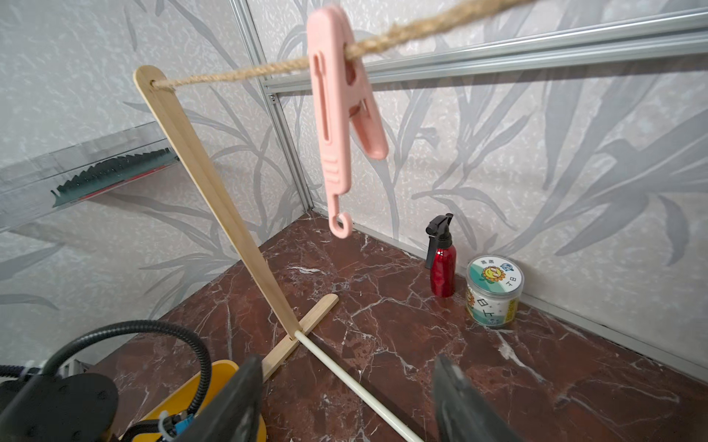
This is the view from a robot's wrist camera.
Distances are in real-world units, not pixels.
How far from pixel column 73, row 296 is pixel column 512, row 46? 94.7 cm
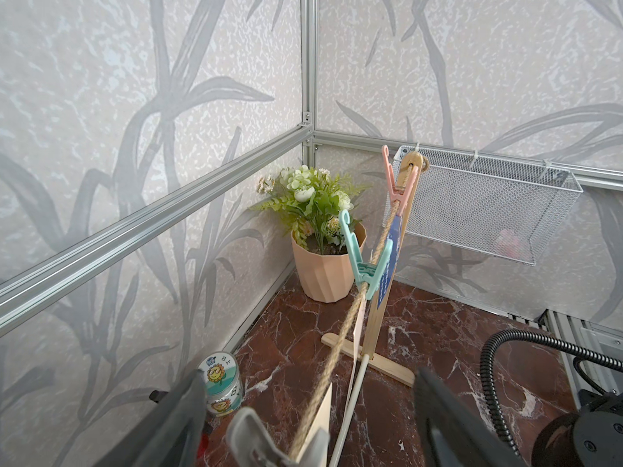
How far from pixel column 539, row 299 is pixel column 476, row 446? 90.7 cm
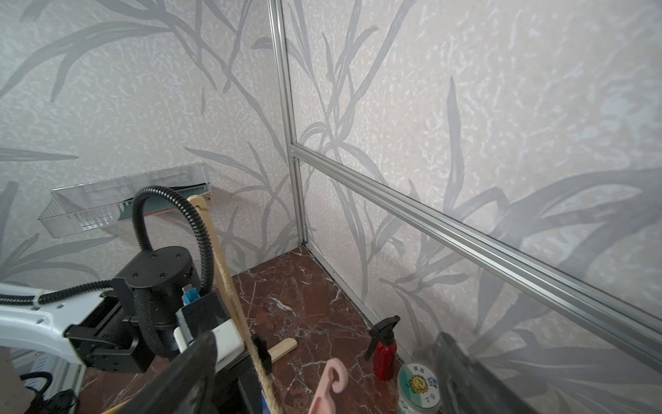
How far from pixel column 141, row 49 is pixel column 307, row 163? 49.3 cm
